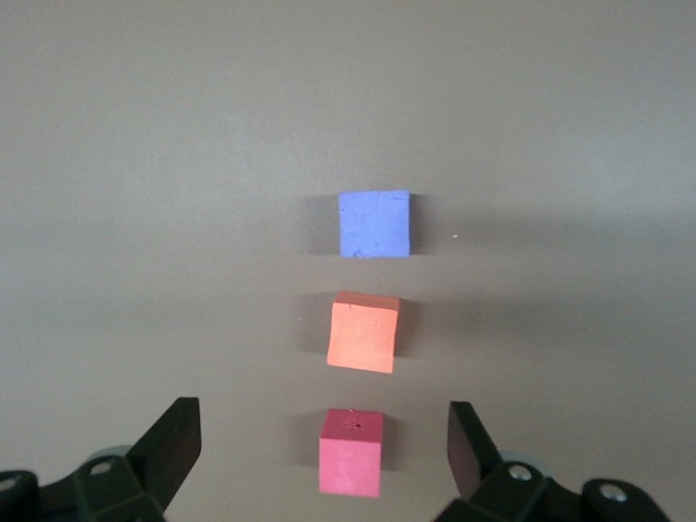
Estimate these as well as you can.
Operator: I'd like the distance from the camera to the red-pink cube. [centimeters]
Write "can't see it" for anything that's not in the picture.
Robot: 41.1
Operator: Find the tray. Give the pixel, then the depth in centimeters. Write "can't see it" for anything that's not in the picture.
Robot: can't see it
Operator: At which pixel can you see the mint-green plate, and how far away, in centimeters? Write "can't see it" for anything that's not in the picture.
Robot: can't see it
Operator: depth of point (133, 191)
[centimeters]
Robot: 44.9
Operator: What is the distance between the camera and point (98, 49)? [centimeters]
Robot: 43.0
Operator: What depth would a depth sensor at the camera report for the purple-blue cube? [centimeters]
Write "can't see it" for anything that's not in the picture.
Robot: 37.2
